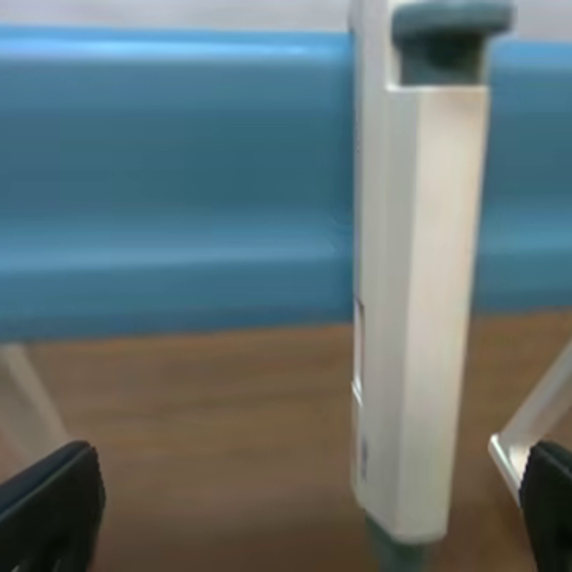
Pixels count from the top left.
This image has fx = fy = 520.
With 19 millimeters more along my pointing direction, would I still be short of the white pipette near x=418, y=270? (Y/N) Y
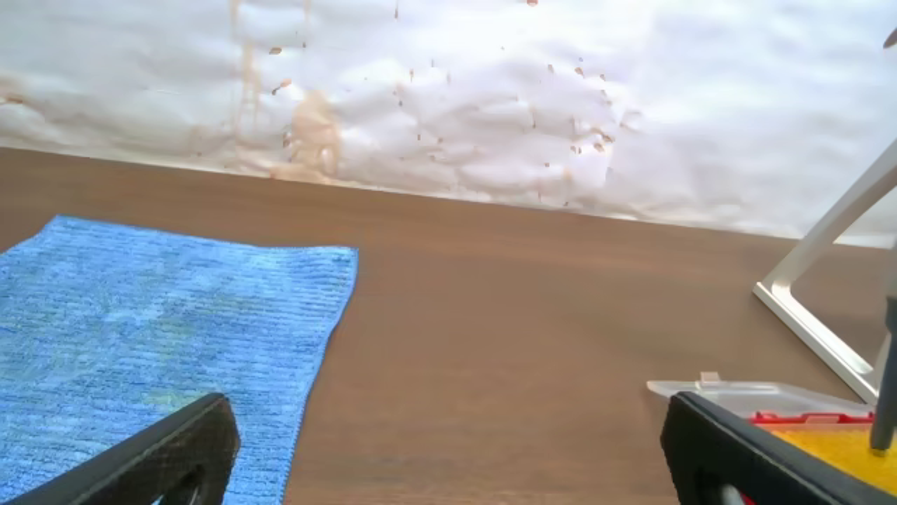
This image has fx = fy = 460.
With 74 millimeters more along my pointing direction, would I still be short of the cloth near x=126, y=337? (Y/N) Y
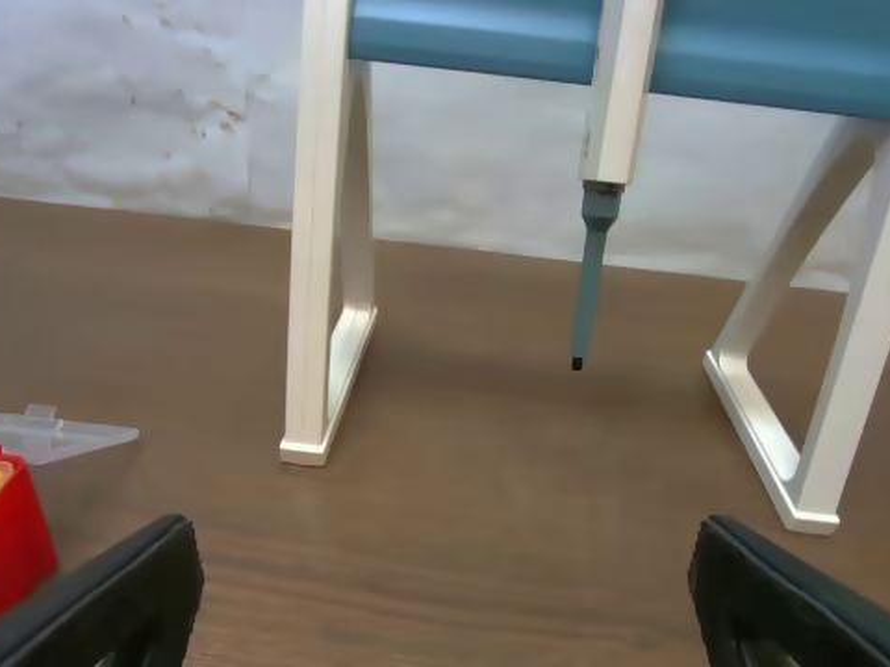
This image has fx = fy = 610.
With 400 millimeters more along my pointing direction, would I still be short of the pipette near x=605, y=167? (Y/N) N
